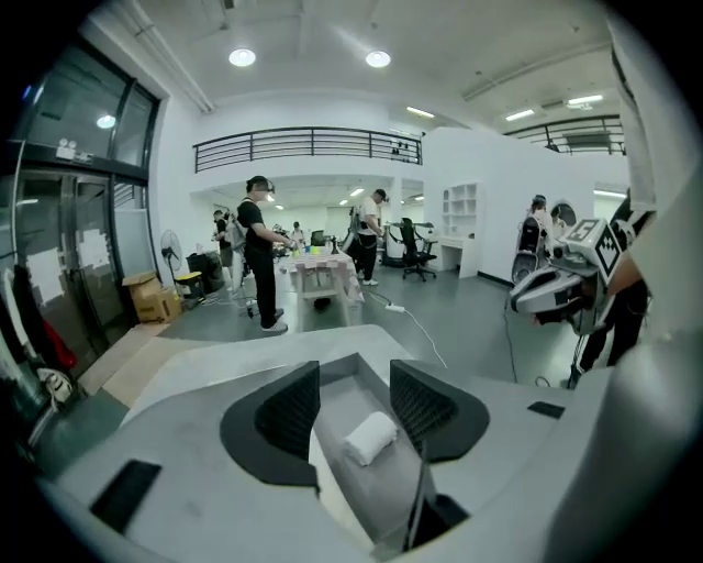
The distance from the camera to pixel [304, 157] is 3.21 metres.
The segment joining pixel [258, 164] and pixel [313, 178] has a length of 1.33 metres.
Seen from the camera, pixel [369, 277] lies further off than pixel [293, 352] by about 2.48 metres.
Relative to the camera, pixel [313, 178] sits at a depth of 3.63 metres.
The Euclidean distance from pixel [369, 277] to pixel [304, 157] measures 3.13 metres.
